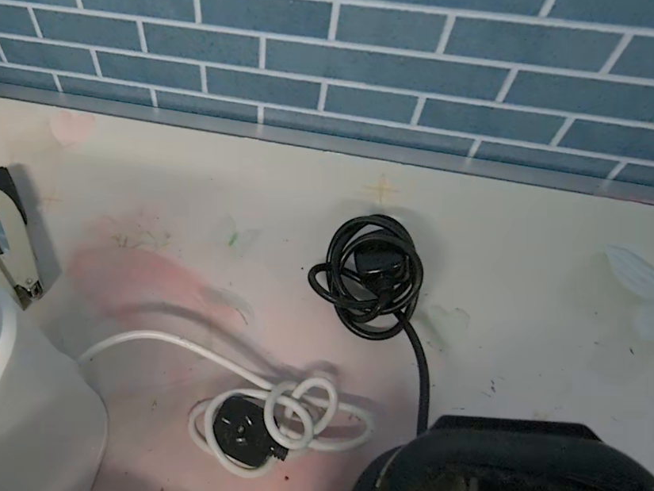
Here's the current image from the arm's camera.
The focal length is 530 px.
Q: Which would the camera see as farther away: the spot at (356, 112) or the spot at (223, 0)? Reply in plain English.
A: Between the spot at (356, 112) and the spot at (223, 0), the more distant from the lens is the spot at (356, 112).
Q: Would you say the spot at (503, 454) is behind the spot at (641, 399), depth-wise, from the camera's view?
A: No
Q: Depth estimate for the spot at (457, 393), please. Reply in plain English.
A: In this image, the depth of the spot at (457, 393) is roughly 0.468 m.
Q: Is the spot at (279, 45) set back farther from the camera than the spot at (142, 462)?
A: Yes
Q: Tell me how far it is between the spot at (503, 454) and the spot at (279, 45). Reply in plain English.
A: The segment joining the spot at (503, 454) and the spot at (279, 45) has a length of 0.424 m.
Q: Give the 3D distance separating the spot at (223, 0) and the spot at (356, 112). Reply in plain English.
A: The estimated distance from the spot at (356, 112) to the spot at (223, 0) is 0.171 m.
